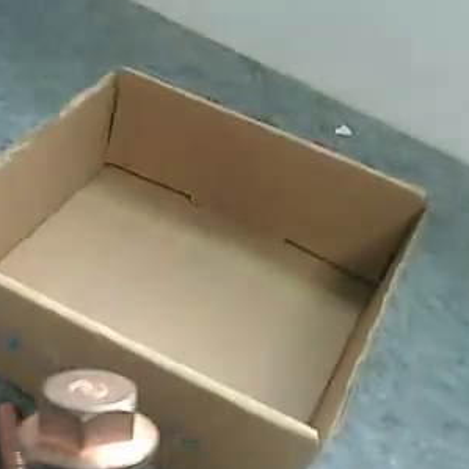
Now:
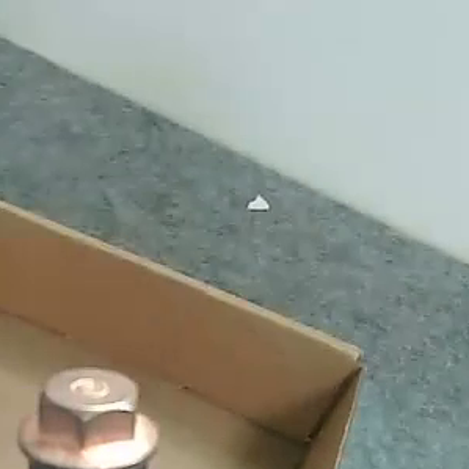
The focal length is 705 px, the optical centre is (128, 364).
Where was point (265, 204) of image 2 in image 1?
[349, 131]
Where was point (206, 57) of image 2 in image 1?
[307, 12]
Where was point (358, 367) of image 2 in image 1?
[423, 207]
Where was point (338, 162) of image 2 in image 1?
[411, 100]
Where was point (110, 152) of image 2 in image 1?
[222, 86]
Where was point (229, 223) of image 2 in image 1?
[319, 141]
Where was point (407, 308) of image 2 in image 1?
[463, 211]
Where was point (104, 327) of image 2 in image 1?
[223, 187]
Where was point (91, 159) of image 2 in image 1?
[208, 89]
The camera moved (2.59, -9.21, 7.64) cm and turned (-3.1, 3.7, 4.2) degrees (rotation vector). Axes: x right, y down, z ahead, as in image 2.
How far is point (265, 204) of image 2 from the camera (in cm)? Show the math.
Same point in image 1: (349, 131)
Lens distortion: small
Corrected for the turn = (349, 131) rotated by (3.1, -3.7, -4.2) degrees = (285, 78)
Parallax in y = 78 - 204 = -126 px
Pixels from centre = 78 - 364 = -286 px
Depth = (focal length · move down - pixels from centre · move ahead) / parallax = (705 · (-9.21) - (-286) · 7.64) / (-126) = (-6493.05 - (-2185.04)) / (-126) = -4308.01 / (-126) = 34.2 cm
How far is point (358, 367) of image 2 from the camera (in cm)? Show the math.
Same point in image 1: (423, 207)
Lens distortion: small
Corrected for the turn = (423, 207) rotated by (3.1, -3.7, -4.2) degrees = (361, 151)
Parallax in y = 151 - 367 = -216 px
Pixels from centre = 151 - 364 = -213 px
Depth = (focal length · move down - pixels from centre · move ahead) / parallax = (705 · (-9.21) - (-213) · 7.64) / (-216) = (-6493.05 - (-1627.32)) / (-216) = -4865.73 / (-216) = 22.5 cm
